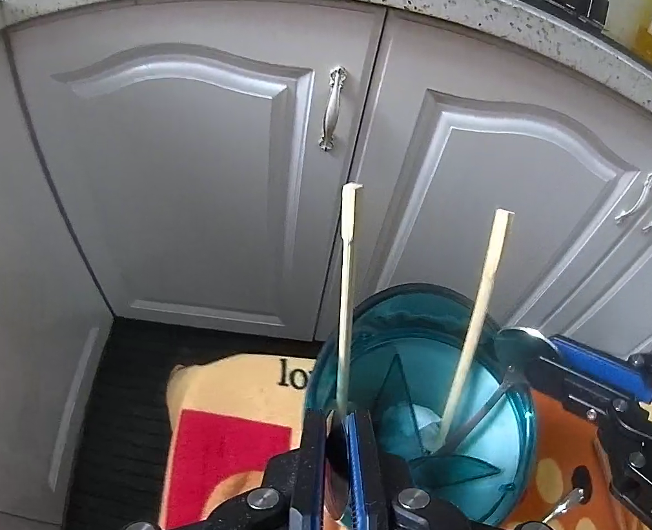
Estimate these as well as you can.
Given the point at (213, 112) and the point at (164, 28), return the one closer to the camera.
the point at (164, 28)
Any idea how far the point at (164, 28) is from the point at (259, 39)? In inches, please.
around 4.1 inches
How far from the camera would you say the point at (204, 233) is? In inches, please.
around 23.4 inches
What distance separates the point at (101, 459) from the point at (204, 233)? In inches, please.
around 19.6 inches
What is the distance between the camera and the point at (209, 504)? In inches, please.
around 9.1 inches
Find the distance between the point at (259, 39) and the camera. In inches, please.
around 14.2 inches
